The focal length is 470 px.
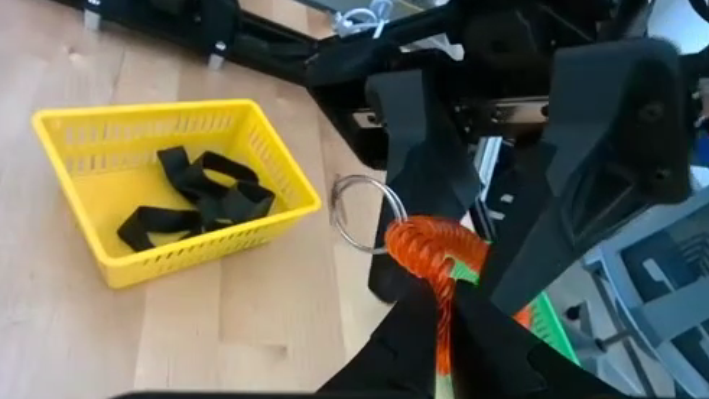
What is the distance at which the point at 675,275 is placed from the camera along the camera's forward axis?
1.114 metres

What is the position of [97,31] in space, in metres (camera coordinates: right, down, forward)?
(-0.209, -0.137, 0.403)

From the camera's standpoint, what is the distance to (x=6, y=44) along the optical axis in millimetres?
356

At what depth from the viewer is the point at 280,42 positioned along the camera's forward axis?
51.1 cm

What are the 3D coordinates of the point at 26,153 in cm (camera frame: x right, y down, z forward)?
(-20.6, -2.8, 31.0)

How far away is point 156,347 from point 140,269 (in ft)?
0.151

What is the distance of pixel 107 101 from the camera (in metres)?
0.366

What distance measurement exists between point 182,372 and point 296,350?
0.234ft

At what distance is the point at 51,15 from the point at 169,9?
0.304 ft

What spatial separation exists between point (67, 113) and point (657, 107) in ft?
1.040

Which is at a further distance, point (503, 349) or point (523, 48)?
point (523, 48)

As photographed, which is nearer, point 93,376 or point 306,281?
point 93,376

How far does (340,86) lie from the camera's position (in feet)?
0.618

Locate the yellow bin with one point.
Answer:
[84,214]

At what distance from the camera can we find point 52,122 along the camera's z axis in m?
0.300

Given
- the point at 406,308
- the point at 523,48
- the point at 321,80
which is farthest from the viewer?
the point at 321,80

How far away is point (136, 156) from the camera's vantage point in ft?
1.145

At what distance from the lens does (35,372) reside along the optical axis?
241mm
